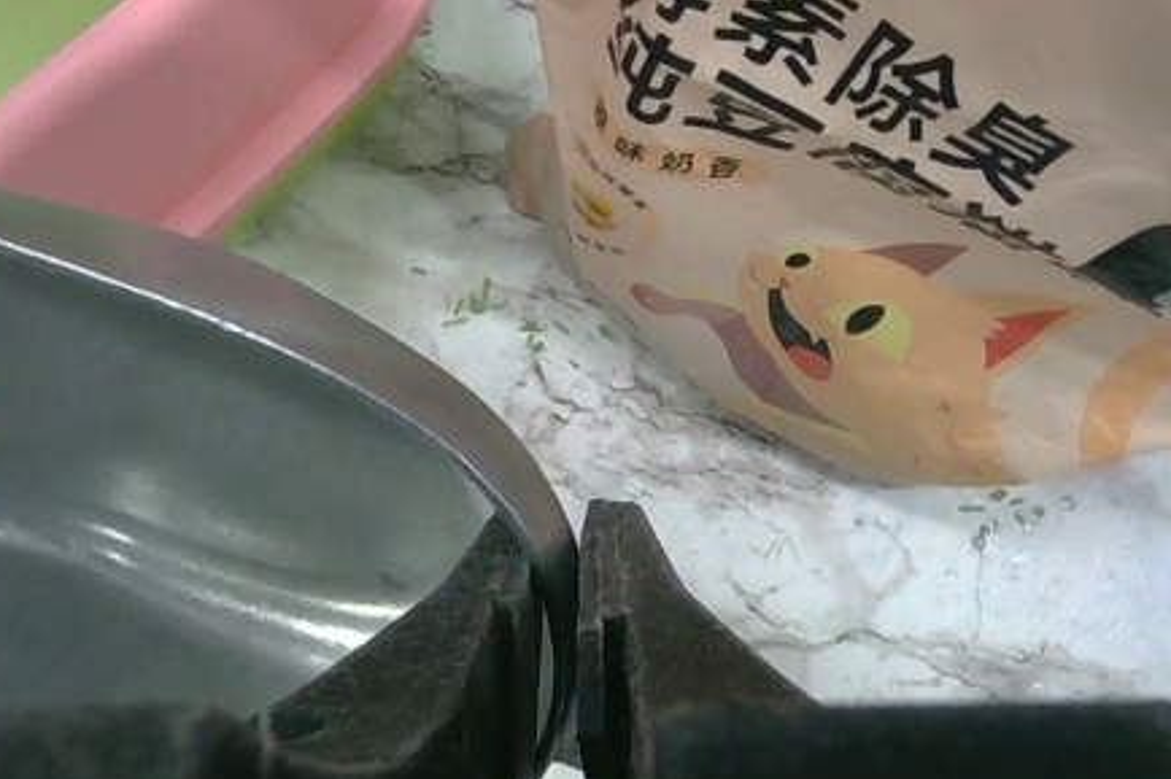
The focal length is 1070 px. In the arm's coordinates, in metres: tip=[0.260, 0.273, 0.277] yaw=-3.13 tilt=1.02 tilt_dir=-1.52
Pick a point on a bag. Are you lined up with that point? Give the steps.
Bag: at (932, 36)
Going straight down, the gripper lands at: (568, 520)
Error right in the image ≈ 0.065 m
Error up in the image ≈ 0.091 m
Image right, in the arm's axes = (cos(yaw), sin(yaw)) = (cos(-3.13), sin(-3.13)) = (-1.000, -0.012)
Image up, in the arm's axes = (-sin(yaw), cos(yaw)) = (0.012, -1.000)
Move = error right * image right + error up * image up = 0.065 * (-1.000, -0.012) + 0.091 * (0.012, -1.000) = (-0.064, -0.092) m
Target = tip + move = (0.260, 0.273) + (-0.064, -0.092) = (0.196, 0.181) m
Length of the move = sqrt((-0.064)^2 + (-0.092)^2) = 0.112 m
Lined up (within 0.02 m)? 0.112 >= 0.02, so no
